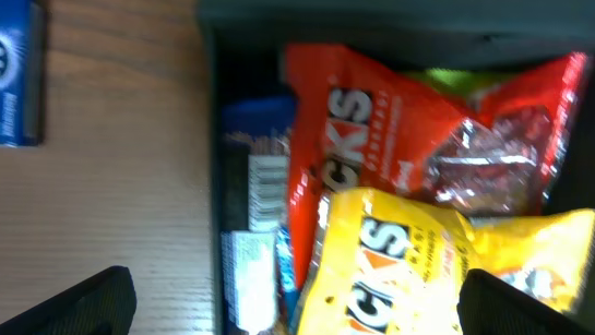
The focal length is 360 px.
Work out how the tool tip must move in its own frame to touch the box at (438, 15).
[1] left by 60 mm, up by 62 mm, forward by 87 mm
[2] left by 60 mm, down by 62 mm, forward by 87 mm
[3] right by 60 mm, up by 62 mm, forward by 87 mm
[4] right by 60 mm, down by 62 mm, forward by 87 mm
3
